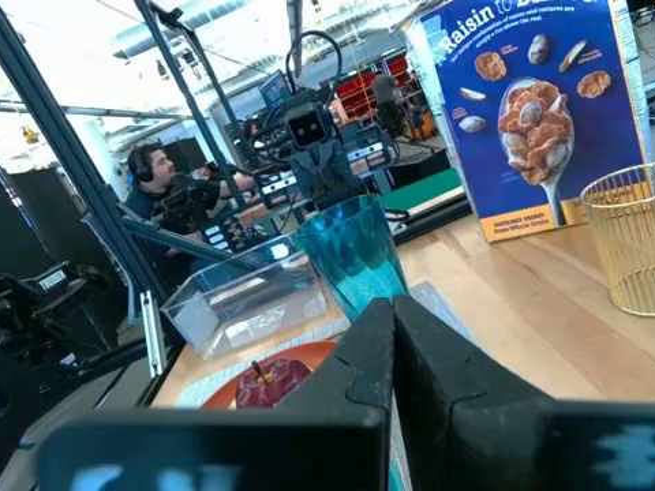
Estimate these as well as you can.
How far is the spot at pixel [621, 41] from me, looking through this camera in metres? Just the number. 0.442
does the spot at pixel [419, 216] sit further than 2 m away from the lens no
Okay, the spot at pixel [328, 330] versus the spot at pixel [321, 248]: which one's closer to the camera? spot at pixel [321, 248]
